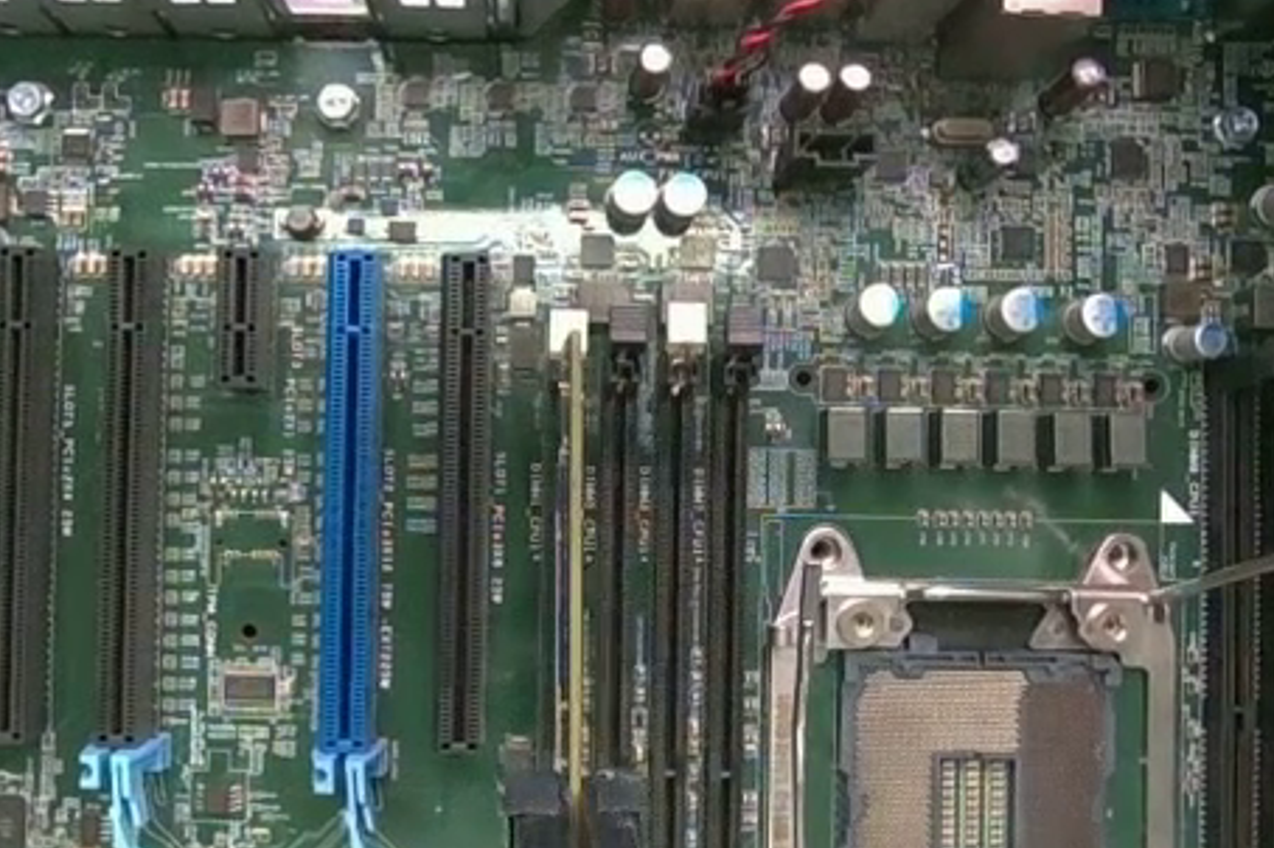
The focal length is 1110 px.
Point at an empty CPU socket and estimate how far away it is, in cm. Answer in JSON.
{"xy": [977, 767], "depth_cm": 20.4}
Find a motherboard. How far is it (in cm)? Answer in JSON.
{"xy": [245, 147], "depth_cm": 20.9}
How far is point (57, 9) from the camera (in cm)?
19.9
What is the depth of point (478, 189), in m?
0.21
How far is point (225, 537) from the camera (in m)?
0.21
